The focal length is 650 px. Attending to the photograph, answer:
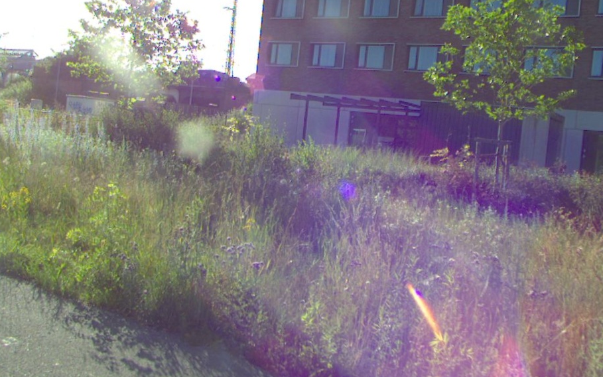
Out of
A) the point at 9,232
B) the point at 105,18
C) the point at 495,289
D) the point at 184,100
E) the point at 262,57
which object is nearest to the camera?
the point at 495,289

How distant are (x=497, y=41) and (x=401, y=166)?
4026 millimetres

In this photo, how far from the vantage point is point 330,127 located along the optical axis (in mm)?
40365

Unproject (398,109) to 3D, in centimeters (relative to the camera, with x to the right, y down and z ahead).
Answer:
(494, -392, 3378)

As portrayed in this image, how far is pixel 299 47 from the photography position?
41.4 metres

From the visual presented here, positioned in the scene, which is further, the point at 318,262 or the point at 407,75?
the point at 407,75

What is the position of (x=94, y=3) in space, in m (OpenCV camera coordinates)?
(-5.61, -4.81, 17.23)

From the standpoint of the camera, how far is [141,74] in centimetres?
1732

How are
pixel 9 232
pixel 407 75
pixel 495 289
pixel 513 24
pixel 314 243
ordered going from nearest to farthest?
pixel 495 289 < pixel 9 232 < pixel 314 243 < pixel 513 24 < pixel 407 75

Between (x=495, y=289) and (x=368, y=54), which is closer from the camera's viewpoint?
(x=495, y=289)

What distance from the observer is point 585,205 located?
11968 millimetres

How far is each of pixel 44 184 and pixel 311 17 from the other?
3395cm

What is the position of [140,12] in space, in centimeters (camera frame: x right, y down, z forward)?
(-403, -422, 1598)

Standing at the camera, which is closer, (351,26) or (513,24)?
(513,24)

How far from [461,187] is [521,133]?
16122 mm

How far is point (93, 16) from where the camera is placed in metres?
17.3

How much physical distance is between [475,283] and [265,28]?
38931mm

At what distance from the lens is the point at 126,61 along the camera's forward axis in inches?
706

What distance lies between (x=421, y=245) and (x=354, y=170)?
8526mm

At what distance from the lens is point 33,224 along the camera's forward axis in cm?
737

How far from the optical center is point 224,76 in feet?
229

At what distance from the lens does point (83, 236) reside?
22.2 ft

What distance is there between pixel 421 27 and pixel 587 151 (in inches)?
431
